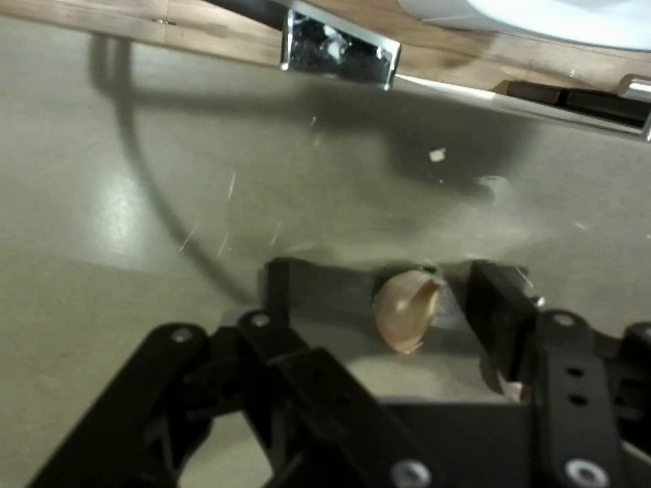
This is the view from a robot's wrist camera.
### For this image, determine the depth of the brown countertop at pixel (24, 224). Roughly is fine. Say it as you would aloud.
One hundred sixty millimetres

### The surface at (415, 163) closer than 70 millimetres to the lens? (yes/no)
No

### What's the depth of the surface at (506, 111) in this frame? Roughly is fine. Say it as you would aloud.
One hundred fifty-one millimetres

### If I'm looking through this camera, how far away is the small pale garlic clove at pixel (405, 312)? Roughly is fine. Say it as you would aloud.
One hundred sixty-three millimetres

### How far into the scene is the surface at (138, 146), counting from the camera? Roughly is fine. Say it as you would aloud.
One hundred fifty-two millimetres

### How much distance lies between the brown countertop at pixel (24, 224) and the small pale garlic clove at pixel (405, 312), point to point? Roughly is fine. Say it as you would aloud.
One hundred thirty millimetres

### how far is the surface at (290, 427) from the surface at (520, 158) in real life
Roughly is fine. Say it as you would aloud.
One hundred seven millimetres

